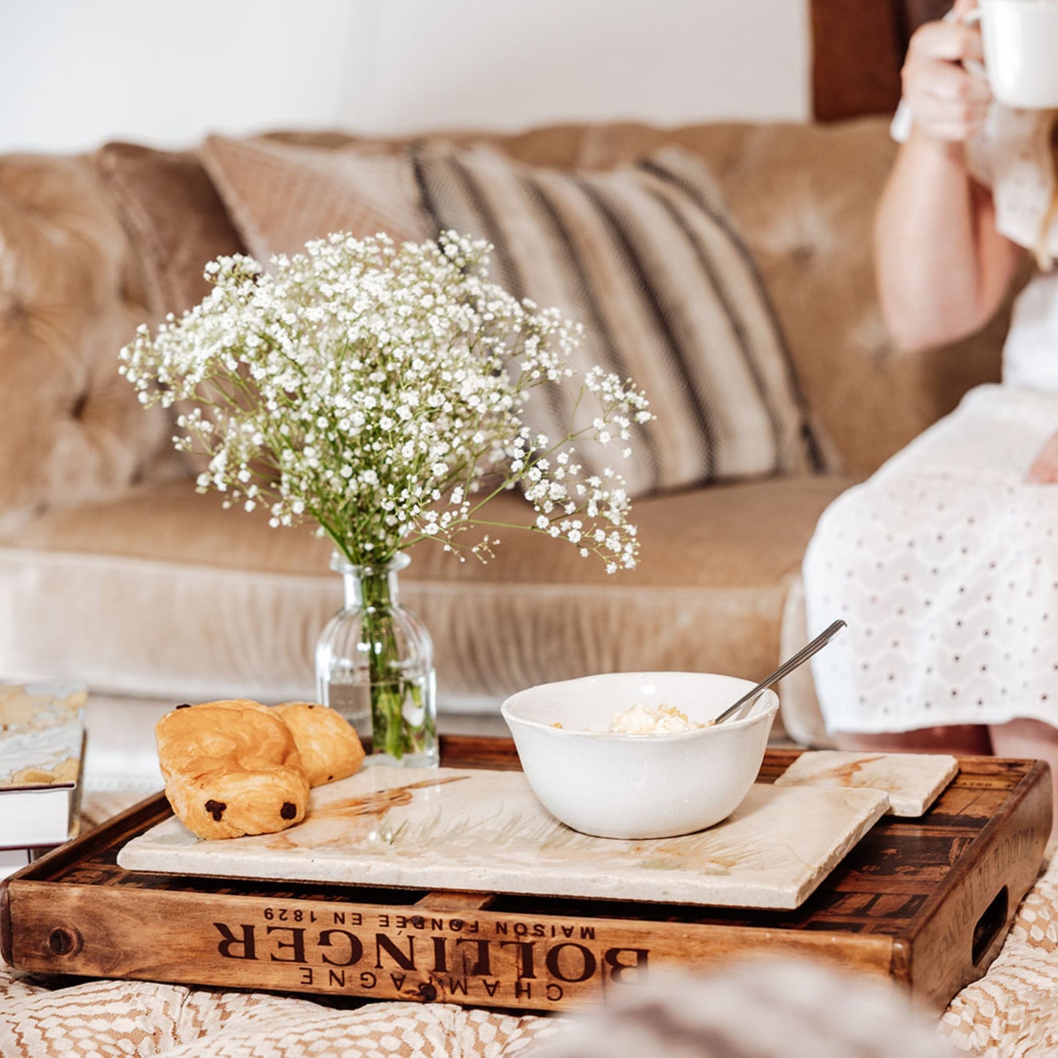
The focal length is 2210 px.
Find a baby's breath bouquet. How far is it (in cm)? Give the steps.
Location: (387, 411)
Edges: (138, 330), (629, 508)
Span in pixels = √((629 − 138)² + (508 − 330)²) = 522 px
Actual span ≈ 29.9 cm
Distance from the camera = focal length × actual span ÷ span in pixels = 2210 × 29.9 ÷ 522 = 126.6 cm
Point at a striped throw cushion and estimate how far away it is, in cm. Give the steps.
Location: (638, 306)
Edges: (435, 140), (803, 471)
Span in pixels = √((803 − 435)² + (471 − 140)²) = 495 px
Actual span ≈ 45.4 cm
Distance from the camera = focal length × actual span ÷ span in pixels = 2210 × 45.4 ÷ 495 = 202.7 cm
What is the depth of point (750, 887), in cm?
103.4
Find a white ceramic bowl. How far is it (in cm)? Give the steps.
Location: (638, 763)
Edges: (518, 750), (763, 755)
Span in pixels = √((763 − 518)² + (755 − 750)²) = 245 px
Actual span ≈ 12.2 cm
Distance from the camera = focal length × actual span ÷ span in pixels = 2210 × 12.2 ÷ 245 = 110.0 cm
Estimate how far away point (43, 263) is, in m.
1.989
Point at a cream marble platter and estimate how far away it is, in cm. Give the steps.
Location: (530, 844)
Edges: (133, 839), (853, 844)
Span in pixels = √((853 − 133)² + (844 − 839)²) = 720 px
Actual span ≈ 36.1 cm
Distance from the camera = focal length × actual span ÷ span in pixels = 2210 × 36.1 ÷ 720 = 110.8 cm
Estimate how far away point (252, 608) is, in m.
1.820
